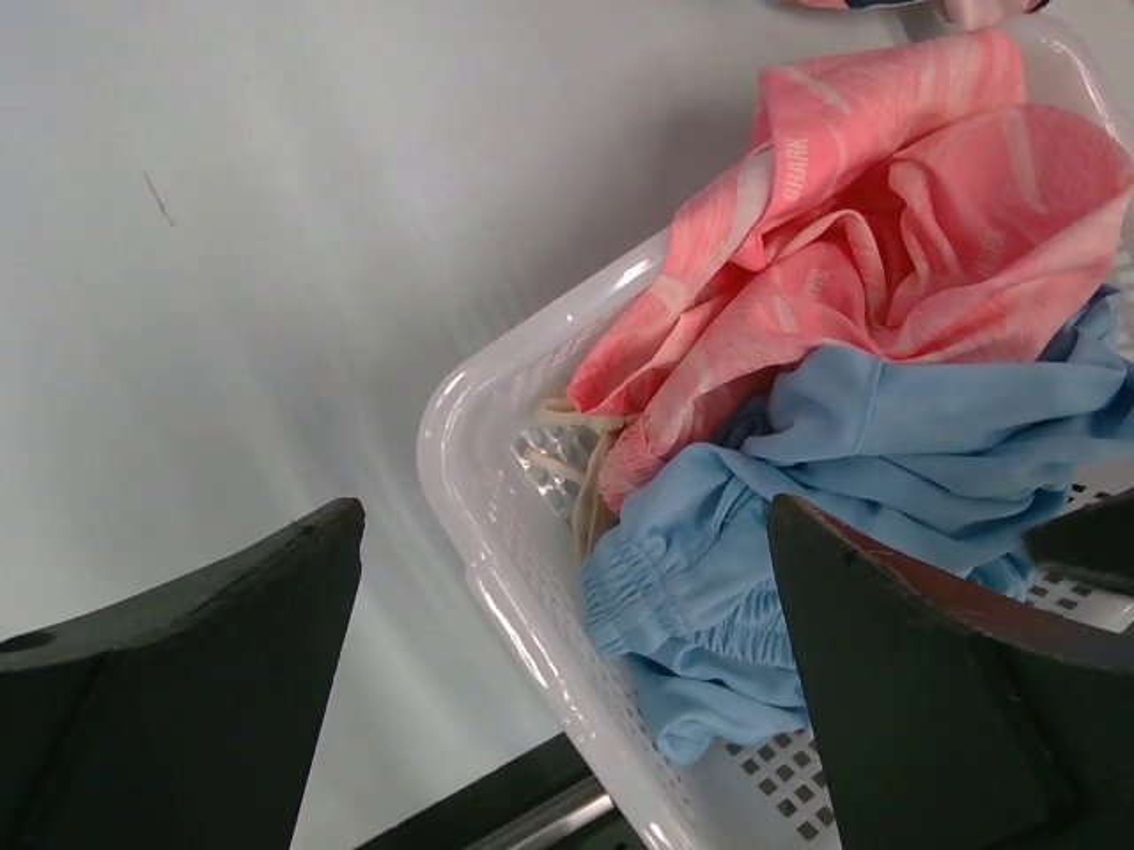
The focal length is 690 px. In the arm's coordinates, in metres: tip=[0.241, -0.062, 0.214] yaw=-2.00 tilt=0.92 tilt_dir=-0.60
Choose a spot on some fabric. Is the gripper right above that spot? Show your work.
Fabric: pixel (939, 222)
Where the gripper would land: (498, 482)
Gap right in the picture: about 0.170 m
Gap up in the picture: about 0.102 m
Picture right, in the arm's axes = (cos(yaw), sin(yaw)) = (cos(-2.00), sin(-2.00)) = (-0.416, -0.909)
Picture up, in the arm's axes = (-sin(yaw), cos(yaw)) = (0.909, -0.416)
Move = gap right * picture right + gap up * picture up = 0.170 * (-0.416, -0.909) + 0.102 * (0.909, -0.416) = (0.022, -0.197) m
Target = tip + move = (0.241, -0.062) + (0.022, -0.197) = (0.263, -0.259) m
Length of the move = sqrt(0.022^2 + (-0.197)^2) = 0.198 m
Lined up (within 0.02 m)? 0.198 >= 0.02, so no
